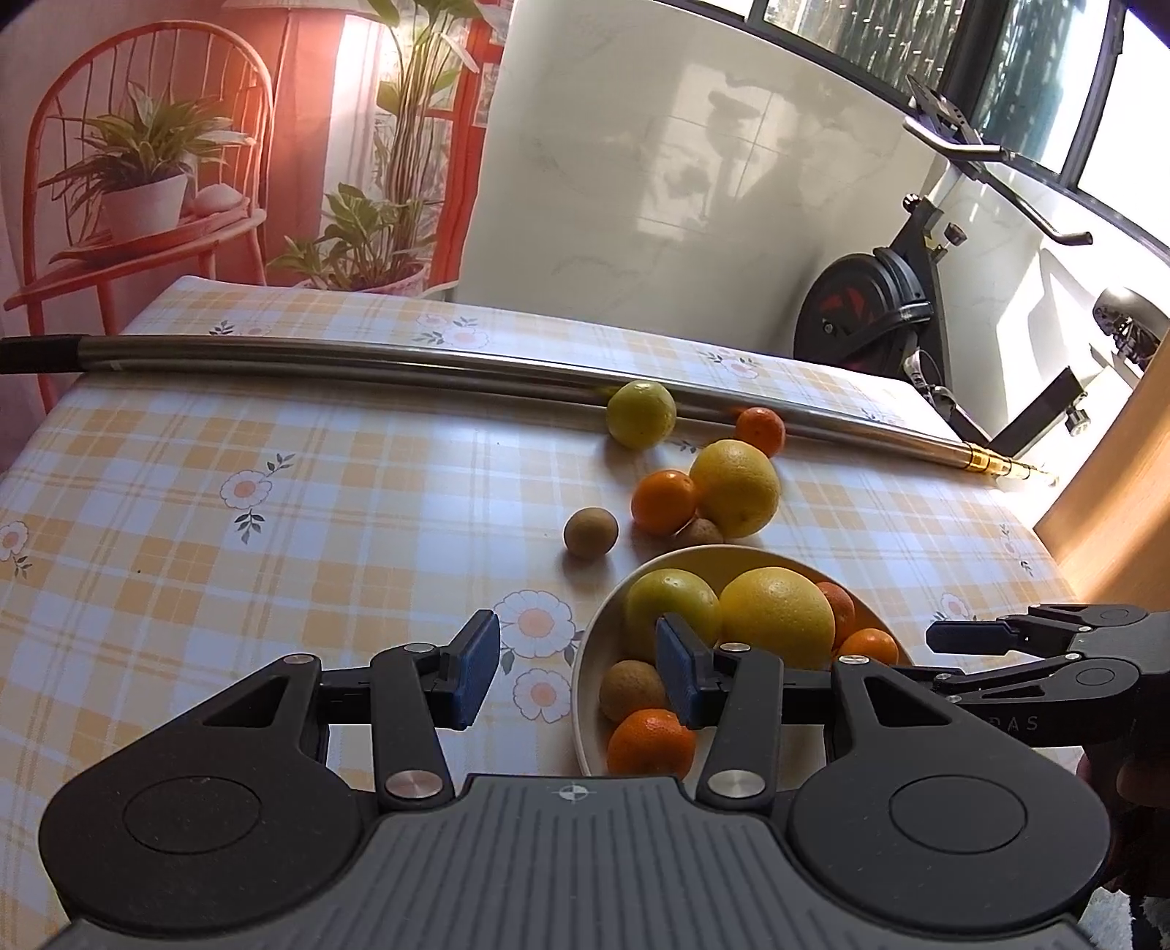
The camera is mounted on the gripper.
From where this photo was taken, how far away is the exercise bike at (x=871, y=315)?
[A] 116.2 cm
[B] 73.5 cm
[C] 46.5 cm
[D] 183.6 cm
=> [A] 116.2 cm
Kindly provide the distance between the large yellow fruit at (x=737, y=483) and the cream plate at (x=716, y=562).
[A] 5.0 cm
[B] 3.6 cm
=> [A] 5.0 cm
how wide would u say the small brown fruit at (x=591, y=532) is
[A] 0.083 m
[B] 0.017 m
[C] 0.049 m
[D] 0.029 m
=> [D] 0.029 m
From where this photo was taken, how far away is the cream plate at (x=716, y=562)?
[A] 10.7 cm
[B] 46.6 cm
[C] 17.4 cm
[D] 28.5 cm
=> [D] 28.5 cm
